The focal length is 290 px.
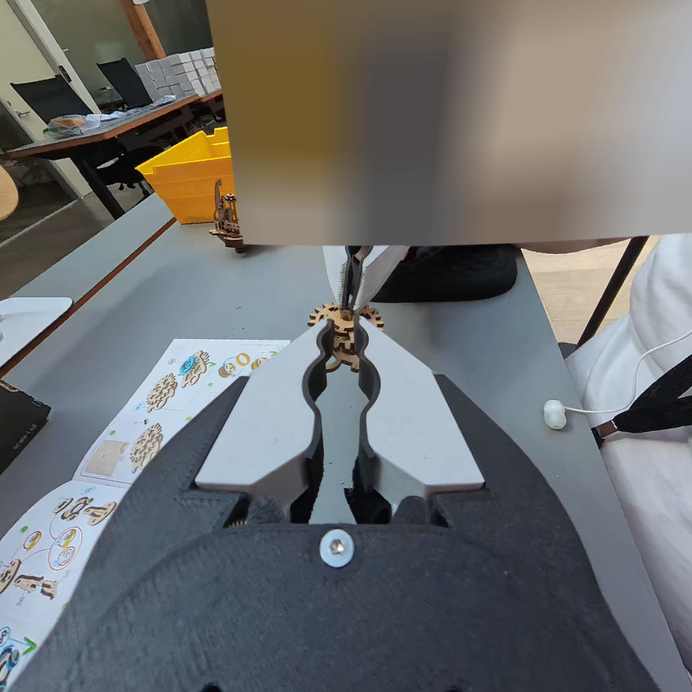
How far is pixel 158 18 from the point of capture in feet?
15.28

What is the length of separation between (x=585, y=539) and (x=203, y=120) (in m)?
4.15

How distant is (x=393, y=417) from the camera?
3.14 inches

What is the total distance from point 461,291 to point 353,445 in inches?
7.31

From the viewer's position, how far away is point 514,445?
0.07 m

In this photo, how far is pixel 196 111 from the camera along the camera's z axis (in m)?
2.52

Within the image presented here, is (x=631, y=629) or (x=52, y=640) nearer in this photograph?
(x=52, y=640)

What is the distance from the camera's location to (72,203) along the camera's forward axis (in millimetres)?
3830

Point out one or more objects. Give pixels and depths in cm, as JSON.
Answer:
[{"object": "grey table", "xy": [194, 284], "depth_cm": 40.6}, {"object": "small half-built wooden model", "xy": [226, 221], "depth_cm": 40.9}, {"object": "white earbud", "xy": [554, 414], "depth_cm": 19.8}]

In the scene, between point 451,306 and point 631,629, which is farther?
point 451,306

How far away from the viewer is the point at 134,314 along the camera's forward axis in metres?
0.38

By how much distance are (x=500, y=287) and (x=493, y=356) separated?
83 mm

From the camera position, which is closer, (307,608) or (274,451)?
(307,608)

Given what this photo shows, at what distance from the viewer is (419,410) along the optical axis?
0.269 ft

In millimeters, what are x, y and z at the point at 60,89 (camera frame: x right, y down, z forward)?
(-2146, -1921, 2178)

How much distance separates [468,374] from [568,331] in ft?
3.85

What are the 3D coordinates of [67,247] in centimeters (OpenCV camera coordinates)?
(-258.6, -91.7, 270.0)

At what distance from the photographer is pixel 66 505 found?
208 mm
